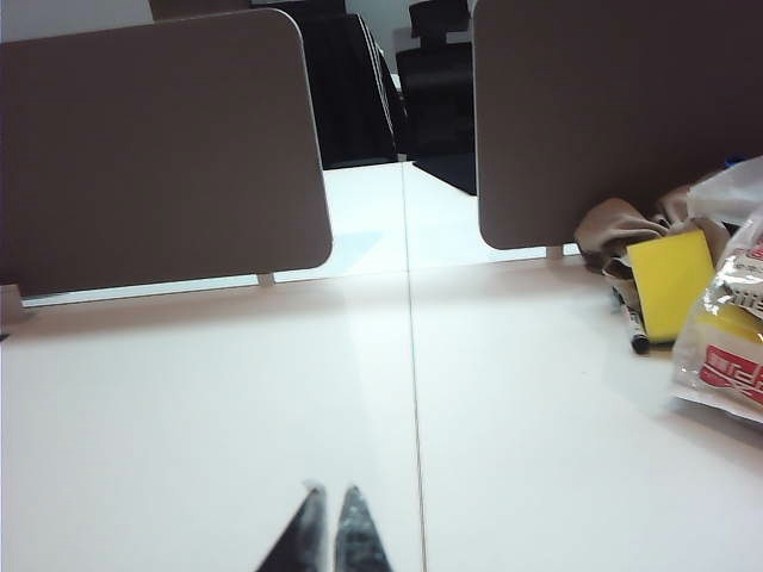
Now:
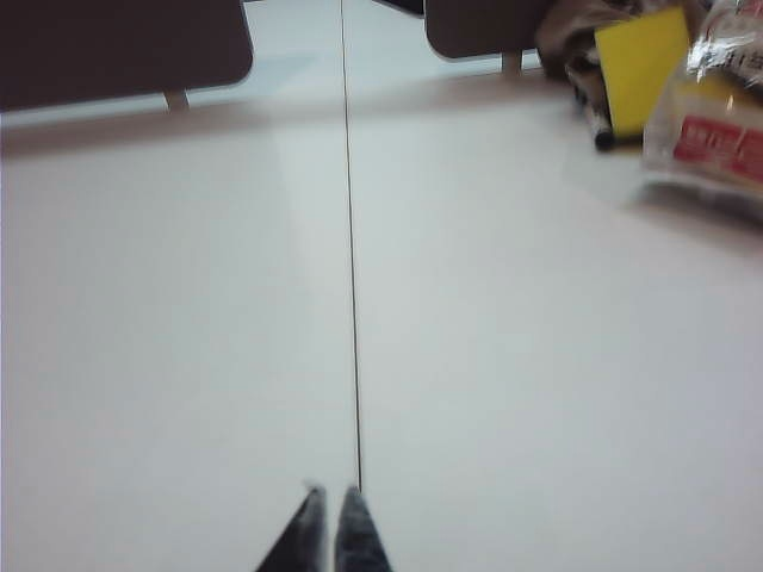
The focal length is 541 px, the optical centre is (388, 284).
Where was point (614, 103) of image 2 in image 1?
[647, 313]
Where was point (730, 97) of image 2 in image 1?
[745, 333]
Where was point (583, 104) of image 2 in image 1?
[620, 302]
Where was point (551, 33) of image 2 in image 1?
[589, 234]
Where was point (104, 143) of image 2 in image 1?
[204, 318]
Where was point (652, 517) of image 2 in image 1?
out of view
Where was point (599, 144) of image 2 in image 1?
[635, 347]
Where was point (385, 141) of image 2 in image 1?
[443, 329]
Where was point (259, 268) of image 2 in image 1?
[335, 459]
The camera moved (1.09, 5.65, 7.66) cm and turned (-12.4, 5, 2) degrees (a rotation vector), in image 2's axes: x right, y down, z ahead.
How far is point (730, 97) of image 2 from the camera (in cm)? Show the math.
In image 1: (745, 333)
Lens distortion: small
Without the rotation = (745, 333) rotated by (12.4, -5, -2) degrees = (682, 205)
Shift in y = 205 - 97 = 108 px
Pixels from centre = 205 - 284 = -79 px
Depth = (focal length * move down - pixels from centre * move ahead) / shift = (541 * 5.65 - (-79) * 7.66) / 108 = (3056.65 - (-605.14)) / 108 = 3661.79 / 108 = 33.9 cm
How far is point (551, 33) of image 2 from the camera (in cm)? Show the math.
In image 1: (589, 234)
Lens distortion: small
Without the rotation = (589, 234) rotated by (12.4, -5, -2) degrees = (541, 108)
Shift in y = 108 - 33 = 75 px
Pixels from centre = 108 - 284 = -176 px
Depth = (focal length * move down - pixels from centre * move ahead) / shift = (541 * 5.65 - (-176) * 7.66) / 75 = (3056.65 - (-1348.16)) / 75 = 4404.81 / 75 = 58.7 cm
